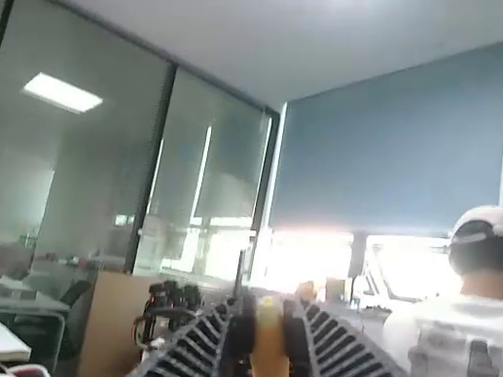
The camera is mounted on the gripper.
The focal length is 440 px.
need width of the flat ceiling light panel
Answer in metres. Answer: 0.15
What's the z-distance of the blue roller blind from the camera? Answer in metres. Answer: 2.59
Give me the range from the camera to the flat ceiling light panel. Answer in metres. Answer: 2.54
